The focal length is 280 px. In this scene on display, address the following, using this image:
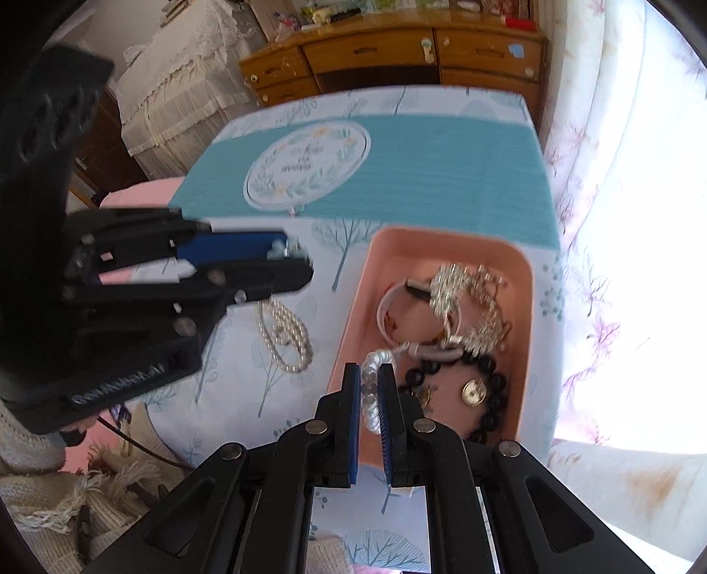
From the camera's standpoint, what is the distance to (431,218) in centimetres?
27.3

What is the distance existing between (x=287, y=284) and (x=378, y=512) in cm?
19.3

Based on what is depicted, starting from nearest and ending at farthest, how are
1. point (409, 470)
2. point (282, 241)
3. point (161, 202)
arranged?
point (409, 470), point (282, 241), point (161, 202)

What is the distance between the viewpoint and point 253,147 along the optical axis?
45.4 cm

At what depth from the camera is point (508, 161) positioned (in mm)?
284

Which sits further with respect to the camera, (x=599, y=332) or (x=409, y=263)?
(x=599, y=332)

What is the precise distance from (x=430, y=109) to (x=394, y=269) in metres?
0.309

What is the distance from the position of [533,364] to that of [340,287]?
0.190m

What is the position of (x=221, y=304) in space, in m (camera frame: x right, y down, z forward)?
(-0.048, 0.006, 0.092)

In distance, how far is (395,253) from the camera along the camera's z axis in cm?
25.7

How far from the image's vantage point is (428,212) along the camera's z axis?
0.278 metres

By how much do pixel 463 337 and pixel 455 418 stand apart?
64mm

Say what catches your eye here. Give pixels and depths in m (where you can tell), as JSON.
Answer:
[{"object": "white bead bracelet", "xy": [370, 388]}, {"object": "pearl necklace", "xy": [285, 334]}, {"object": "gold coin charm", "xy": [474, 393], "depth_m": 0.187}, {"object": "pale bangle", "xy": [391, 312]}]

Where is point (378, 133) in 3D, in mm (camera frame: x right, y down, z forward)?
(35, -230, 366)

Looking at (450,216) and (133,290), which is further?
(450,216)

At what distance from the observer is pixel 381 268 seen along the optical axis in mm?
249

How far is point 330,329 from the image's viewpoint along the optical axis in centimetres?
25.0

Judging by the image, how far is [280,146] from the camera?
425mm
